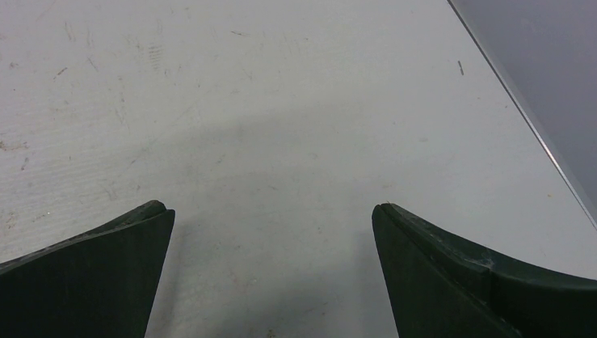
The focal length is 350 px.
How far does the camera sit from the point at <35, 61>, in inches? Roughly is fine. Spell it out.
eight inches
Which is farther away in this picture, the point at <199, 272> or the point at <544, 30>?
the point at <544, 30>
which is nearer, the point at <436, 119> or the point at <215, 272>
the point at <215, 272>
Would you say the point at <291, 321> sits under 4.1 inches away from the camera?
no
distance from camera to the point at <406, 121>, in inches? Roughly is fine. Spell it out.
nine inches
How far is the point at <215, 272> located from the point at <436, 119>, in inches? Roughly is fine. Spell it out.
seven inches
